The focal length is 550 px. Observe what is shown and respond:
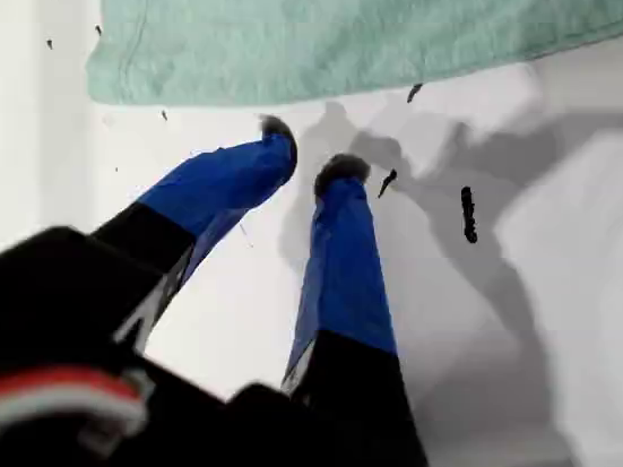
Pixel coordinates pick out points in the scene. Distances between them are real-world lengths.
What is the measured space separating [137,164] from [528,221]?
0.477ft

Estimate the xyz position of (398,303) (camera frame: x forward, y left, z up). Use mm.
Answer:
(189, -30, -24)

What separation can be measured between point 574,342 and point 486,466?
54mm

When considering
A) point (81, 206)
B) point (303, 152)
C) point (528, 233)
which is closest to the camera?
point (528, 233)

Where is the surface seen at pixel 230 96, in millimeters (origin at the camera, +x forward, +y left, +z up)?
(195, 29, 48)

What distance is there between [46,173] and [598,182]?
216 millimetres

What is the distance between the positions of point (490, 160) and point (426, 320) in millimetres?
58

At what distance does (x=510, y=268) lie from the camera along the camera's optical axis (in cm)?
16.8

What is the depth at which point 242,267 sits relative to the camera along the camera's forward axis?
0.712 feet

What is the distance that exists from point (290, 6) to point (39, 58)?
0.12 m

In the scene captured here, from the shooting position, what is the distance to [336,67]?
0.582 feet

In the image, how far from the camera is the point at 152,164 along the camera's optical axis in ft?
0.71

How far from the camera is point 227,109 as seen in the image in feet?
0.65

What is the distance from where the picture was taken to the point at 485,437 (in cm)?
18.4

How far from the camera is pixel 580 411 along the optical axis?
16.7 centimetres

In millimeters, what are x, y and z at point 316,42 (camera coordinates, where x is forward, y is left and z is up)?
(178, -1, 62)

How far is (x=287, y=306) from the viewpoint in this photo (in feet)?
0.69

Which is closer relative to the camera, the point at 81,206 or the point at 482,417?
the point at 482,417

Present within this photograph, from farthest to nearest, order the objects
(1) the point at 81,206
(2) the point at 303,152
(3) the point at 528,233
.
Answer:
(1) the point at 81,206 > (2) the point at 303,152 > (3) the point at 528,233

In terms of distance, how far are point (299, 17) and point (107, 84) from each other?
0.08 m

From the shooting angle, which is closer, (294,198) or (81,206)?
(294,198)

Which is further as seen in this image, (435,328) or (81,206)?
(81,206)

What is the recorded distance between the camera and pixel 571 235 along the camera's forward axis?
0.517 ft
